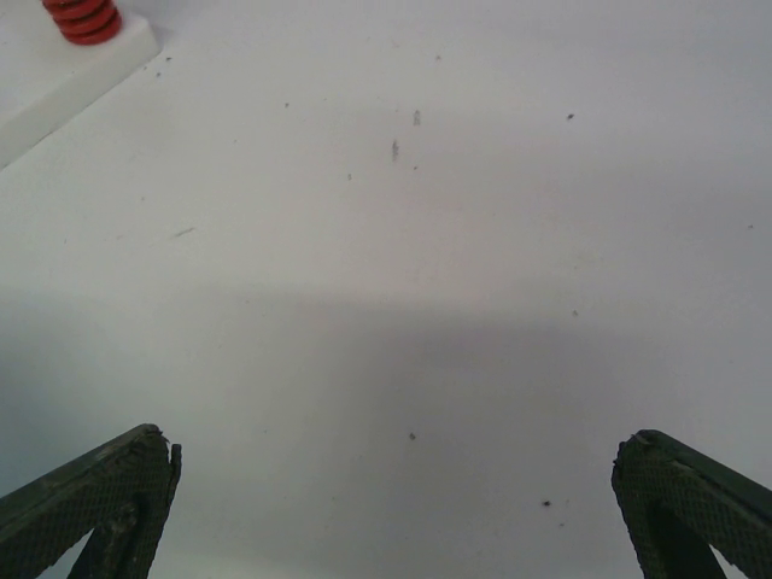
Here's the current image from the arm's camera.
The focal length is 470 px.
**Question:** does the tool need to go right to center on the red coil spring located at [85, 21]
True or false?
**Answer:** false

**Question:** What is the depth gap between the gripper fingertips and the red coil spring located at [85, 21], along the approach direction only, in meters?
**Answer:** 0.176m

